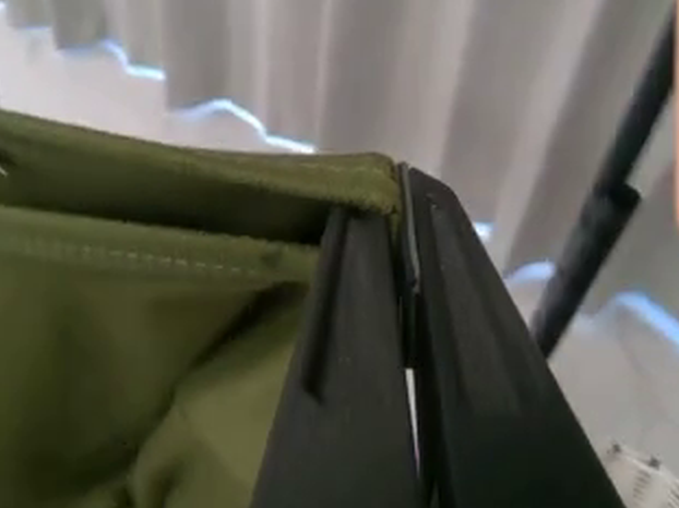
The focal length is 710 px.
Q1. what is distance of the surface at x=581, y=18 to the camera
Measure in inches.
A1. The surface at x=581, y=18 sits about 40.2 inches away.

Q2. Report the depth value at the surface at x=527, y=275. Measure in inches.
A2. Maybe 54.1 inches.

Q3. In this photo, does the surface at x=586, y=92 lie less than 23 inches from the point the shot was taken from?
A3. Nope

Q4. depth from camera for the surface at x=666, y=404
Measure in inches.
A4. 48.8 inches from the camera.

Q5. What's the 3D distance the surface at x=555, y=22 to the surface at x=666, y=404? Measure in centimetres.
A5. My estimate is 67.9 centimetres.

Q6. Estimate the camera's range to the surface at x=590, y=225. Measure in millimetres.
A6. 497 millimetres.

